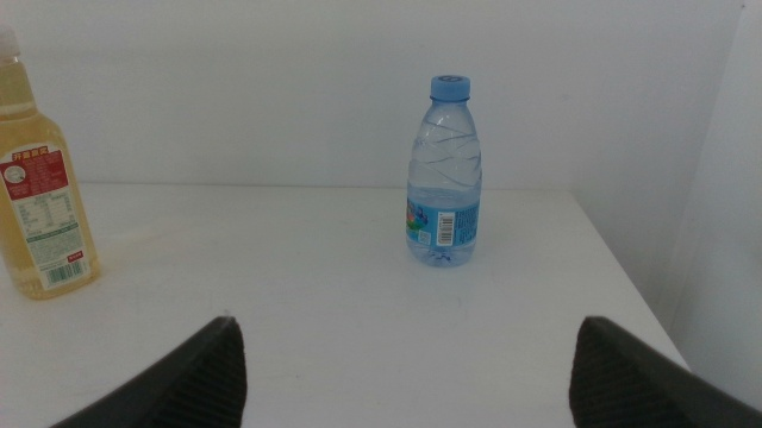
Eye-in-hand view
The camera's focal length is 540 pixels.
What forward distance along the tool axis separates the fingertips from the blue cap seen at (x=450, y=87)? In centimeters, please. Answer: Estimated 33.3 cm.
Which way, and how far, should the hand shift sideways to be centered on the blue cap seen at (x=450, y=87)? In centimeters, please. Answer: Close to 4.8 cm to the right.
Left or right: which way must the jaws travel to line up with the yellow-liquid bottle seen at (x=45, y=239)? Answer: It's left for the yellow-liquid bottle seen at (x=45, y=239).
